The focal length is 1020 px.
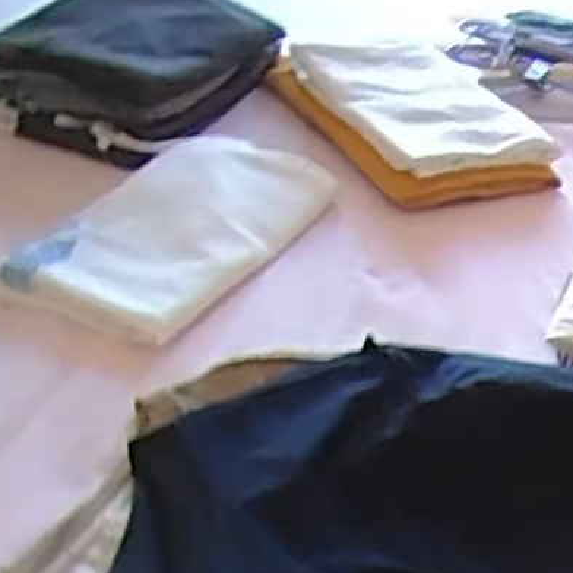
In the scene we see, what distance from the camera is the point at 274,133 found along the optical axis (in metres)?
0.88

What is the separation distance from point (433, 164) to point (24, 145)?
34.1 cm

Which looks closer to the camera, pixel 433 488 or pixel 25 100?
pixel 433 488

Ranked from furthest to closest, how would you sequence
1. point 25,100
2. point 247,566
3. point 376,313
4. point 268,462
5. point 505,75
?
point 505,75
point 25,100
point 376,313
point 268,462
point 247,566

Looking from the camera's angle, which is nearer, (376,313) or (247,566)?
(247,566)

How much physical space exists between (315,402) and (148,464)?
0.337ft

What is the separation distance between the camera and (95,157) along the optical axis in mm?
867

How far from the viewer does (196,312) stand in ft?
2.20

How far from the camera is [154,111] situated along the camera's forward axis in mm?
854

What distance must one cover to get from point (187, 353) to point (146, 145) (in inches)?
11.11

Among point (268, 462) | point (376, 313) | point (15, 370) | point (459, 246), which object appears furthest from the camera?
point (459, 246)

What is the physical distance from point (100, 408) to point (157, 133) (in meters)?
0.32

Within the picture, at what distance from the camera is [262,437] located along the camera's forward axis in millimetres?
568

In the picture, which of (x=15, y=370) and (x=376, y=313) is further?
(x=376, y=313)

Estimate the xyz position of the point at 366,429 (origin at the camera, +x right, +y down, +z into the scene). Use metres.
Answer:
(0.044, 0.079, 0.558)

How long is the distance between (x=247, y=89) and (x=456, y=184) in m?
0.24

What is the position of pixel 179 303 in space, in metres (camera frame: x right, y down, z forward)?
(-0.070, 0.011, 0.672)

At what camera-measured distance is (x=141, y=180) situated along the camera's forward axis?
0.81 metres

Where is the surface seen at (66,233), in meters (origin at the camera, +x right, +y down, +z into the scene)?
(-0.153, -0.037, 0.731)

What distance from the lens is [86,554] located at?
0.50 metres

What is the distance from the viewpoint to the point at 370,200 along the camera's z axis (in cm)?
81.3

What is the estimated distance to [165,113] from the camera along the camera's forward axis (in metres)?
0.87

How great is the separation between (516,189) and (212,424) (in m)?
0.40
